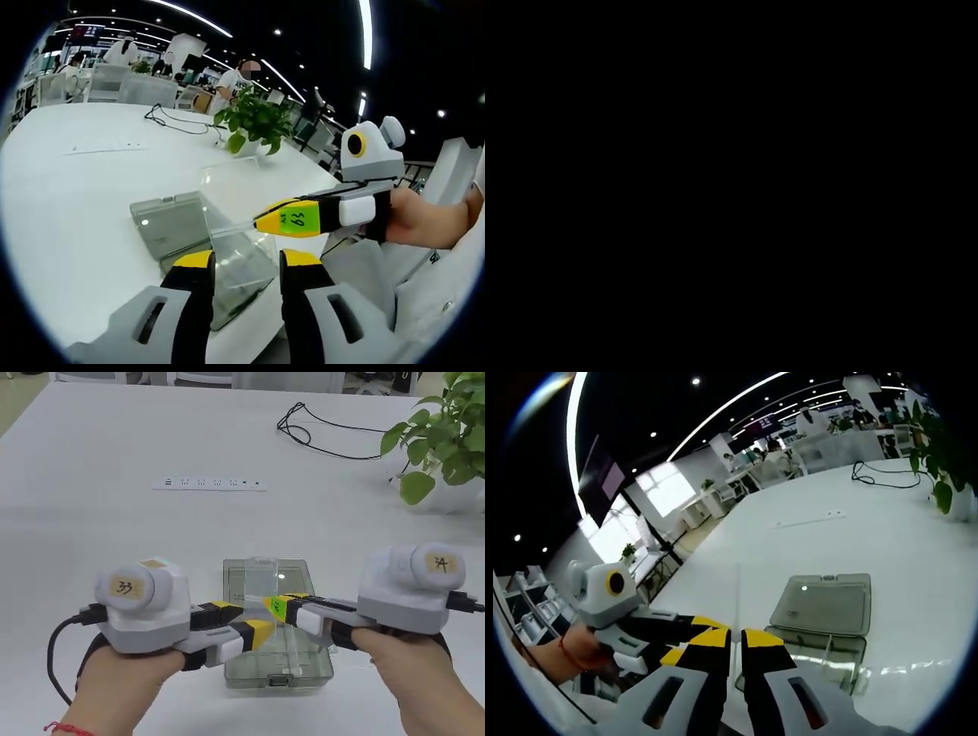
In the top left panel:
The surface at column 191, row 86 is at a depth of 229.0 cm.
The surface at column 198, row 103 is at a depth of 401.0 cm.
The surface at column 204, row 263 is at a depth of 8.6 cm.
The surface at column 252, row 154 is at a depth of 75.1 cm.
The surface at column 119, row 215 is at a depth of 22.0 cm.
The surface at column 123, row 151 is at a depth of 36.3 cm.
